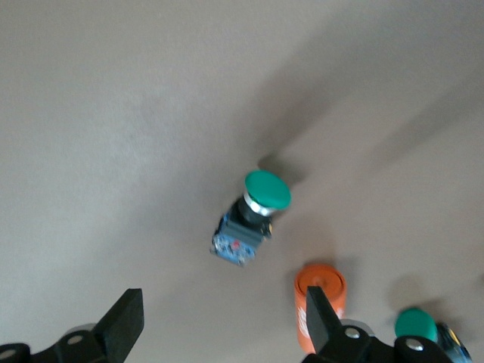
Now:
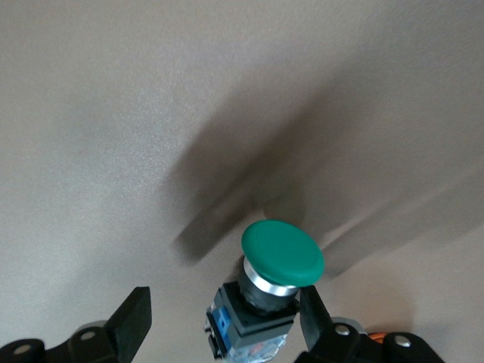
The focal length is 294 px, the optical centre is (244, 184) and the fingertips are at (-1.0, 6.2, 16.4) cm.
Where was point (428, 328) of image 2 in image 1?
[345, 260]
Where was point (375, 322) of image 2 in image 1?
[311, 256]
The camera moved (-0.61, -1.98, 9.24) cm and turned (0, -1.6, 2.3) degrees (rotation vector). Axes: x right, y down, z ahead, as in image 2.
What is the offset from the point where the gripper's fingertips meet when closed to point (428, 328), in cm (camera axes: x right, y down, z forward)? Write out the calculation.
Match in image 1: (345, 260)
Lens distortion: small
Corrected for the turn = (345, 260) rotated by (0, 1.6, -2.3) degrees = (357, 256)
Disparity in y = 256 − 328 = -72 px
Pixels from centre = 256 − 184 = 72 px
Depth = (focal length × move down − pixels from centre × move ahead) / disparity = (294 × (-1.98) − 72 × 9.24) / (-72) = (-582.12 − 665.28) / (-72) = -1247.4 / (-72) = 17.3 cm
Right of the camera = (x − centre x) × depth / focal length = (428 − 244) × 17.3 / 294 = 10.8 cm
Down from the camera = (y − centre y) × depth / focal length = (328 − 184) × 17.3 / 294 = 8.5 cm
Offset = (right, down, depth) − fingertips = (10.8, 8.5, 17.3) − (-1.0, 6.2, 16.4) = (11.8, 2.3, 0.9) cm
Between the fingers? no
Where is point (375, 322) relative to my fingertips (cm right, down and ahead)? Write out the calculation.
Match in image 1: (311, 256)
Lens distortion: small
Corrected for the turn = (311, 256) rotated by (0, 1.6, -2.3) degrees = (323, 254)
Disparity in y = 254 − 322 = -68 px
Pixels from centre = 254 − 184 = 70 px
Depth = (focal length × move down − pixels from centre × move ahead) / disparity = (294 × (-1.98) − 70 × 9.24) / (-68) = (-582.12 − 646.8) / (-68) = -1228.92 / (-68) = 18.1 cm
Right of the camera ≈ 8.2 cm
Down from the camera ≈ 8.6 cm
Offset = (right, down, depth) − fingertips = (8.2, 8.6, 18.1) − (-1.0, 6.2, 16.4) = (9.2, 2.4, 1.7) cm
Between the fingers? no
